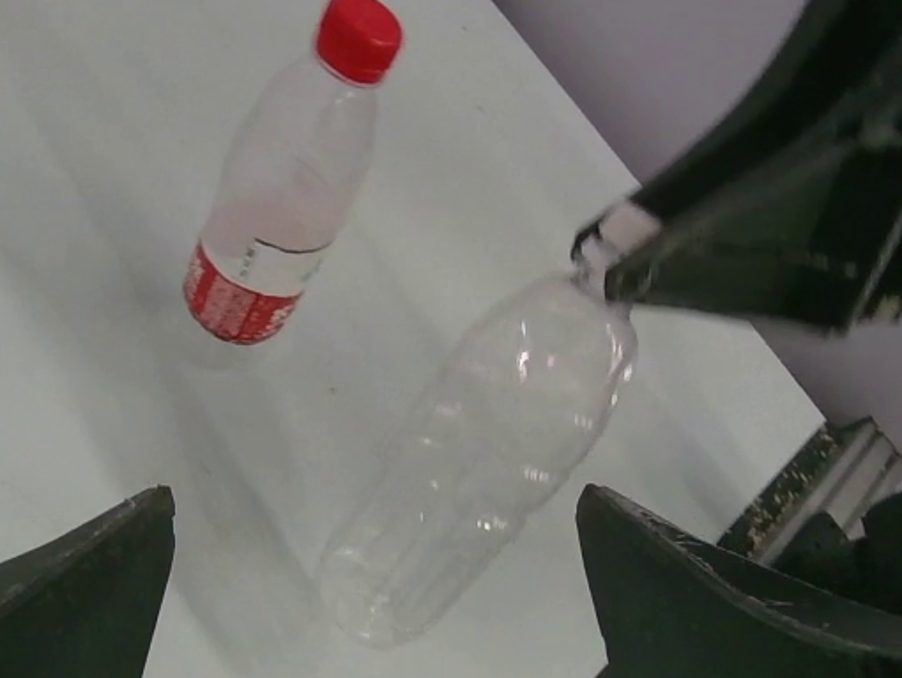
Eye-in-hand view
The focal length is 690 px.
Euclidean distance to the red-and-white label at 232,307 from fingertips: 24 centimetres
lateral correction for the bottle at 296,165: left by 3 centimetres
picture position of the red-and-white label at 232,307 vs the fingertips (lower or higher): higher
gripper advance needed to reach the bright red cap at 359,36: 19 centimetres
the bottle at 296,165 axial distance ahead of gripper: 19 centimetres
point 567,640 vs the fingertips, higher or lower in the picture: lower
